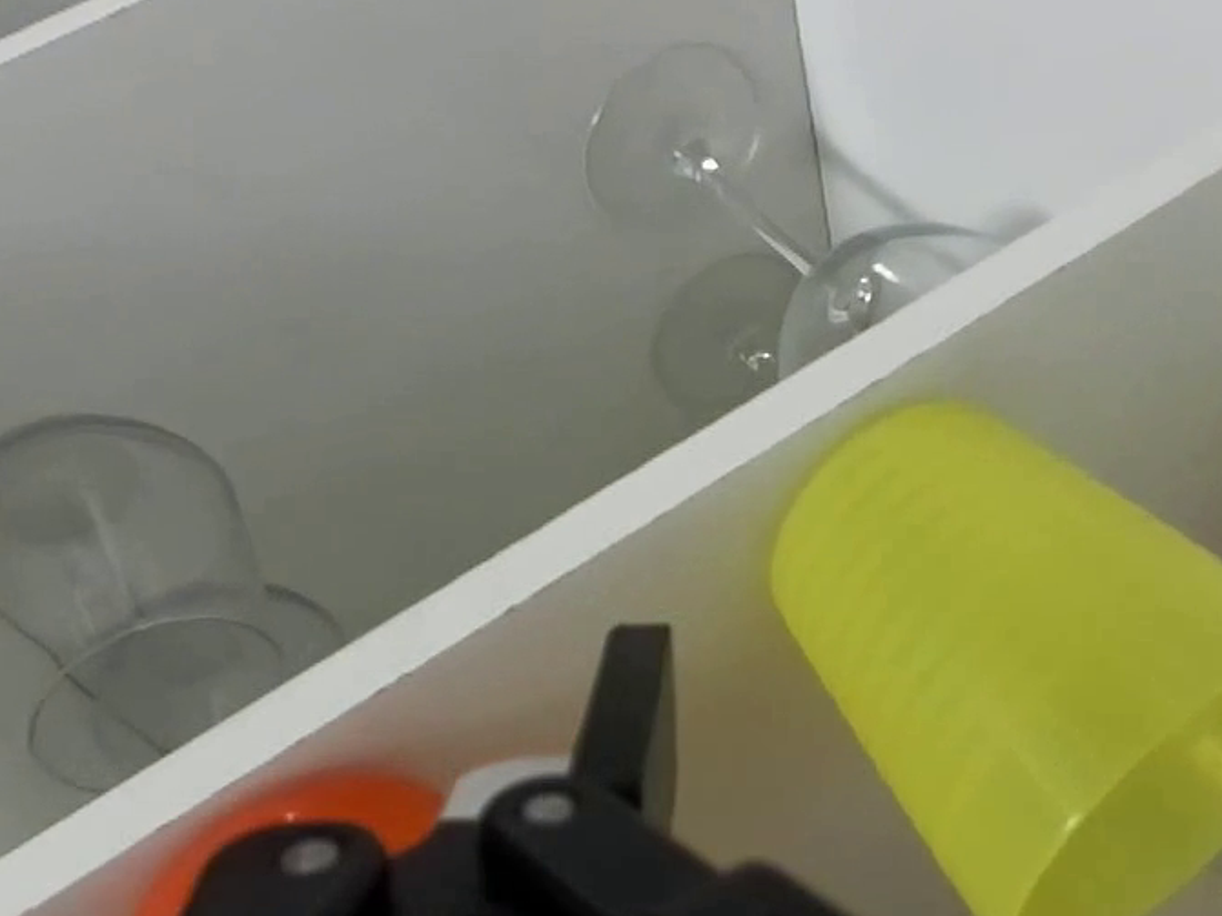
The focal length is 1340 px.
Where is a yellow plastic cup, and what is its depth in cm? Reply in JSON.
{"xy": [1088, 694], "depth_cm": 20.5}
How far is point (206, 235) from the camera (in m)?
0.420
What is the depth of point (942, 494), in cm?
23.7
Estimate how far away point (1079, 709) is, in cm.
20.5
